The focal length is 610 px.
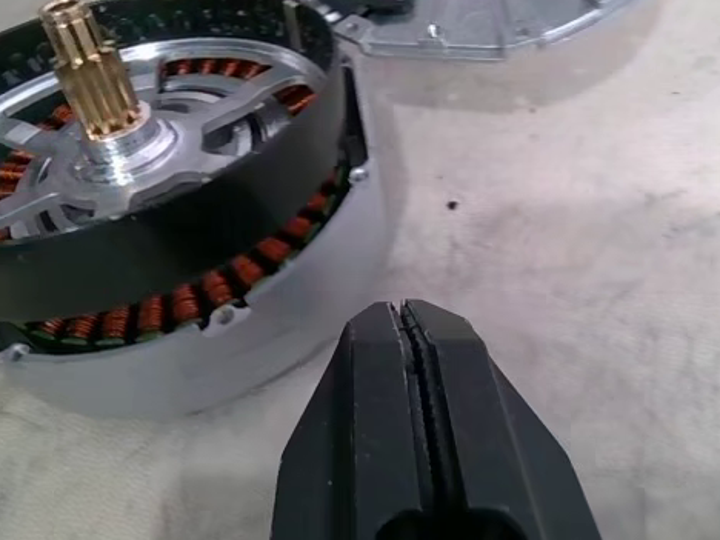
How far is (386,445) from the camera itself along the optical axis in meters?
0.063

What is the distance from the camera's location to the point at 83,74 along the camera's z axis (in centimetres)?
10.0

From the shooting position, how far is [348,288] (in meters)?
0.113

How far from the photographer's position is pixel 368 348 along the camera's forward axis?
0.078 m

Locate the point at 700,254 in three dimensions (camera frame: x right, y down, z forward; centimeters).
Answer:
(6.5, -0.3, 11.8)

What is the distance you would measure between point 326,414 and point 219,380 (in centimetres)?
3.6

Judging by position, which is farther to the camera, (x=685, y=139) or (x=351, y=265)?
(x=685, y=139)

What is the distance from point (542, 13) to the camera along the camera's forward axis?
119 mm

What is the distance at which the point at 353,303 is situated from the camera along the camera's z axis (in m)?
0.116

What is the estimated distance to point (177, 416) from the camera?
0.370 feet

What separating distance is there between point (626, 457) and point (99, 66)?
0.353 feet

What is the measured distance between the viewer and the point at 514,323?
0.114m

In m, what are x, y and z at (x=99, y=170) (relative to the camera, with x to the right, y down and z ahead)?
(-0.048, -0.018, 0.110)

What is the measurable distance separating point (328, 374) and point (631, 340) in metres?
0.060

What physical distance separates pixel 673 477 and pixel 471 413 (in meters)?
0.050

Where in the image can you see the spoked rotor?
(119,165)

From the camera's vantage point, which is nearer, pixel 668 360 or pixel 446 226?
pixel 668 360
